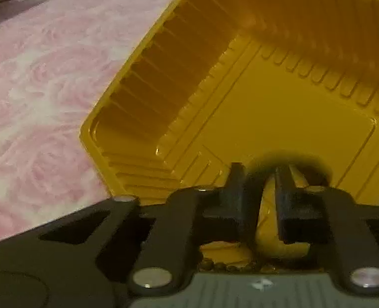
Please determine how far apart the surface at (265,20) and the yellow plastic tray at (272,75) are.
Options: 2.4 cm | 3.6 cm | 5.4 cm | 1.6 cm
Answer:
5.4 cm
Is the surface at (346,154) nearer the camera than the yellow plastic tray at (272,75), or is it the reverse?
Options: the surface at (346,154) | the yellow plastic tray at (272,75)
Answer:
the surface at (346,154)
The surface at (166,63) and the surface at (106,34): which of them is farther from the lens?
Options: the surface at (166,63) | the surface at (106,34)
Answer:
the surface at (106,34)
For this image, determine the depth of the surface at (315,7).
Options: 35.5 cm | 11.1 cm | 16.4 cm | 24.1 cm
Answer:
24.1 cm
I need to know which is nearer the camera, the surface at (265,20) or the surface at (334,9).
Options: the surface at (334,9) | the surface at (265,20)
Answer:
the surface at (334,9)
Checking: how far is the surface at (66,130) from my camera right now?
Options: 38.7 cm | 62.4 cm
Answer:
38.7 cm
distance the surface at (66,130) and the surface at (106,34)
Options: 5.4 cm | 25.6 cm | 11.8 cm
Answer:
25.6 cm
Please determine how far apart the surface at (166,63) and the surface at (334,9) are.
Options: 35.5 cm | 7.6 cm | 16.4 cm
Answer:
16.4 cm
